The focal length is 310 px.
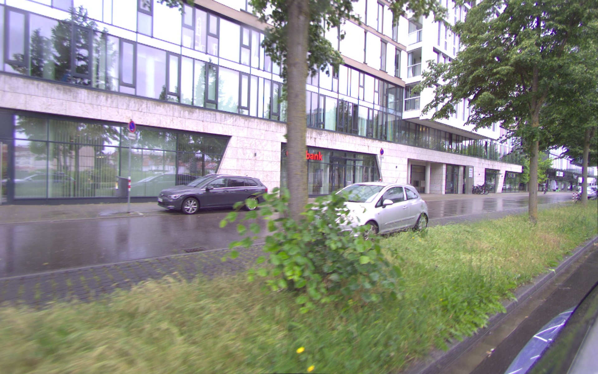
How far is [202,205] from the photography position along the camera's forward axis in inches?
466

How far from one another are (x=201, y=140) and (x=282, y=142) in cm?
502

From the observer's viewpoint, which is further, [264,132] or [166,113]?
[264,132]

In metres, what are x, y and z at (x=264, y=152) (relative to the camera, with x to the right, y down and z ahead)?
(-1.84, -1.83, 18.74)

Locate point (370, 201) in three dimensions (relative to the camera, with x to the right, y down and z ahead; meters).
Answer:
(1.83, 0.42, 7.48)

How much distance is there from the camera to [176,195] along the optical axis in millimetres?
11248

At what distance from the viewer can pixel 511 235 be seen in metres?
6.48

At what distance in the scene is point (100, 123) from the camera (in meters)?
13.4

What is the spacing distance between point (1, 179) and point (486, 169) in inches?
1879

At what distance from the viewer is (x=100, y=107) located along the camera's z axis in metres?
13.3

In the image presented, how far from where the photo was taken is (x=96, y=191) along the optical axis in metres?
13.6

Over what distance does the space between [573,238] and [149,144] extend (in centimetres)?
1609

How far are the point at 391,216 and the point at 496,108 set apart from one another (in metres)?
7.21

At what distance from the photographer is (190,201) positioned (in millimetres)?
11603

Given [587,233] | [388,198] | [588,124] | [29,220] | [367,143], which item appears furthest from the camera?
[367,143]

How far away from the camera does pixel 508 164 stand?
157ft

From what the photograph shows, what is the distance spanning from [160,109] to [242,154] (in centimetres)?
490

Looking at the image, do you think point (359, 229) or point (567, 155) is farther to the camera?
point (567, 155)

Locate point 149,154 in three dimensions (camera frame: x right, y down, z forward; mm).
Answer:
(-7128, -1349, 15180)

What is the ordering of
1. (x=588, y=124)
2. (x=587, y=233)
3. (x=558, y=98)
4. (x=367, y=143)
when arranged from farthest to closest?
1. (x=367, y=143)
2. (x=588, y=124)
3. (x=558, y=98)
4. (x=587, y=233)

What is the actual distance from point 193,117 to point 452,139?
30.7 metres

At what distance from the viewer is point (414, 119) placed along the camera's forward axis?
2921cm

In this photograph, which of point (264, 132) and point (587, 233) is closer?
point (587, 233)
